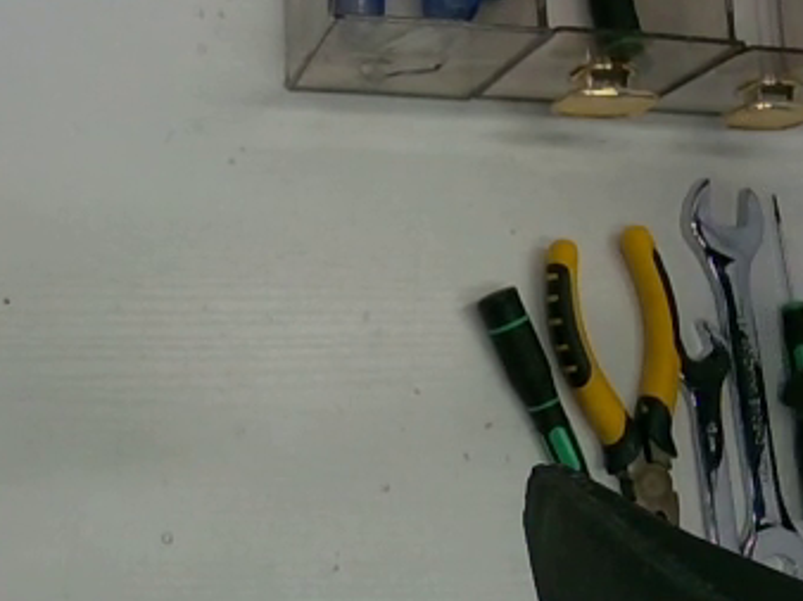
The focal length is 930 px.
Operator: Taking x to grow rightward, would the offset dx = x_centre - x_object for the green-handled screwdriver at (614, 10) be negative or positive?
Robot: negative
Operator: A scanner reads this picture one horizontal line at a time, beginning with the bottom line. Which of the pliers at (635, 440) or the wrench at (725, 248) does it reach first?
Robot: the pliers
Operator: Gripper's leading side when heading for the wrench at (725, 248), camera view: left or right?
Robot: right
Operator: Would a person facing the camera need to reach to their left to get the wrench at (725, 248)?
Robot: yes
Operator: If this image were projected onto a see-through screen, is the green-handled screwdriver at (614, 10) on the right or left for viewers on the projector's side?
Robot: right
